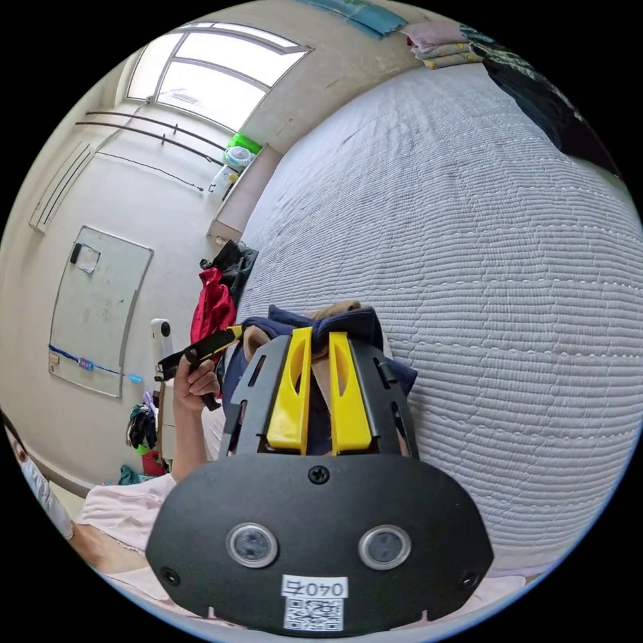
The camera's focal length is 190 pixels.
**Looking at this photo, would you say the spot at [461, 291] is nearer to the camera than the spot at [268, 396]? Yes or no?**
No

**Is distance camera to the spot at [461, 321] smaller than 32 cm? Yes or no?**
Yes

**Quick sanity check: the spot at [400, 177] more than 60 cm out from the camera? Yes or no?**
No

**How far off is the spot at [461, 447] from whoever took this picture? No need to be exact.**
Approx. 12 cm

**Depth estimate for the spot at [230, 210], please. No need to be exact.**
Approx. 120 cm

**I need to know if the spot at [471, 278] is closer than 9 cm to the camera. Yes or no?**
No

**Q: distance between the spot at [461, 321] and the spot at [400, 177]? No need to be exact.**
Approx. 29 cm

